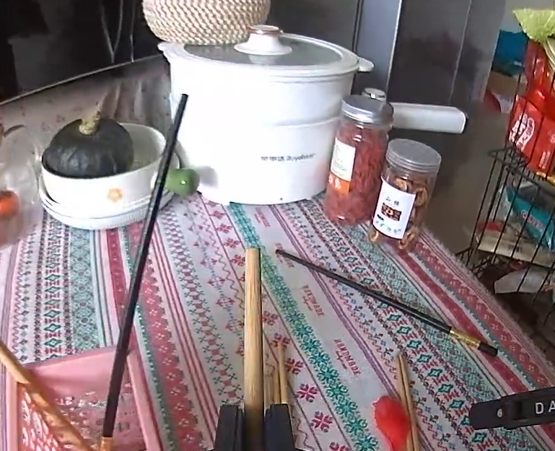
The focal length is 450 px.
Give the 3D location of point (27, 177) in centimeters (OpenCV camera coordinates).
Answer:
(-30.9, -7.1, 49.3)

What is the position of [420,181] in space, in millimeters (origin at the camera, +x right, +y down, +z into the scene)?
(149, -49, 447)

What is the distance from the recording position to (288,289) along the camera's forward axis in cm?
43.5

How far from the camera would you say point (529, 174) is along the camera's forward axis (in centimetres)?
52.9

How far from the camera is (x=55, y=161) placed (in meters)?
0.447

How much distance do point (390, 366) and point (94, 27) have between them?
0.621m

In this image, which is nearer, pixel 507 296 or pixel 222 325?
pixel 222 325

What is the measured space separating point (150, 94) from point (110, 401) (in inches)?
26.33

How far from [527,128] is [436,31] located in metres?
0.381

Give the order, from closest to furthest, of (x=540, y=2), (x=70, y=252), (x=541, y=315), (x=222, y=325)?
1. (x=222, y=325)
2. (x=70, y=252)
3. (x=541, y=315)
4. (x=540, y=2)

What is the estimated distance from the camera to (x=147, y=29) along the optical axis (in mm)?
666

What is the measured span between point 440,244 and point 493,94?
2464 mm

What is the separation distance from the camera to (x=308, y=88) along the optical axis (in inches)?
18.14

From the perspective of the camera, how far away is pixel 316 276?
1.496 feet

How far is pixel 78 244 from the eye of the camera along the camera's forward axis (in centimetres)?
46.2

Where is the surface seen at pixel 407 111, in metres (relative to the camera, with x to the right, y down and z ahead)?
(0.187, -0.171, 0.614)

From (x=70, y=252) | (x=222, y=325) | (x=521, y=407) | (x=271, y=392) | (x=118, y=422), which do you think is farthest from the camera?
(x=70, y=252)

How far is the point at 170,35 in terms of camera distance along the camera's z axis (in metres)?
0.513

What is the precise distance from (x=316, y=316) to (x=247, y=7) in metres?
0.369

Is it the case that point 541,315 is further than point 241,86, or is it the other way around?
point 541,315

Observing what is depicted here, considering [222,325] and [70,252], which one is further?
[70,252]

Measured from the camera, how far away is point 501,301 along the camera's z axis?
0.623 meters

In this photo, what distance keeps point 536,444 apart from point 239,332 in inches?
11.13
